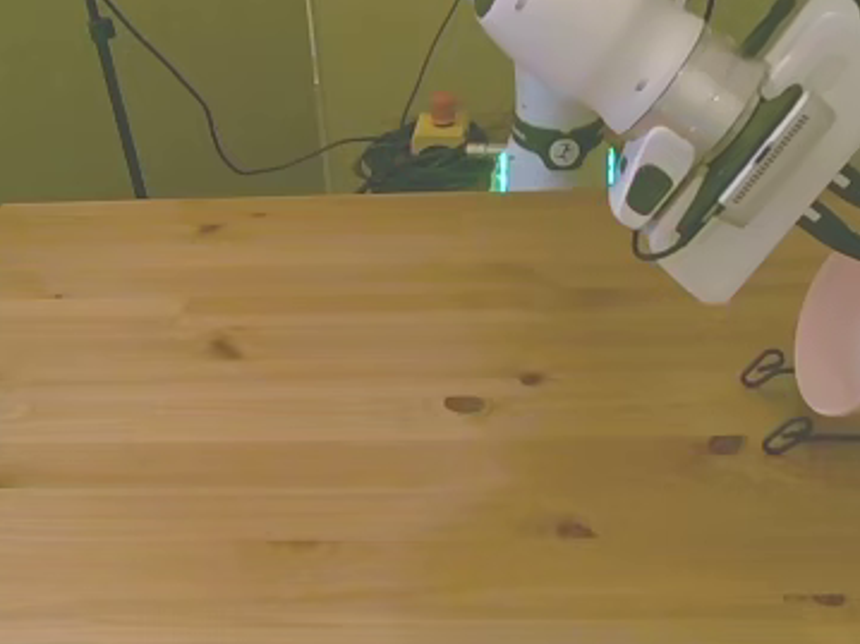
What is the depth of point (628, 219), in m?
0.597
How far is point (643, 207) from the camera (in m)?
0.593
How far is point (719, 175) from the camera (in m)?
0.596
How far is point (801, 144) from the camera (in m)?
0.584
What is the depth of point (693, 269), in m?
0.615
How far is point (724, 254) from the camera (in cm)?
61.1
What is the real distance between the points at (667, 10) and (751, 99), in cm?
7.3
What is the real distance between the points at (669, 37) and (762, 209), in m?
0.127
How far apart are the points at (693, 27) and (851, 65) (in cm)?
9.7
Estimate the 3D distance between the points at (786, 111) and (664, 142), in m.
0.080
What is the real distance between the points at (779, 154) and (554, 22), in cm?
16.5
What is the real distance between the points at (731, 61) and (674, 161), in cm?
6.7
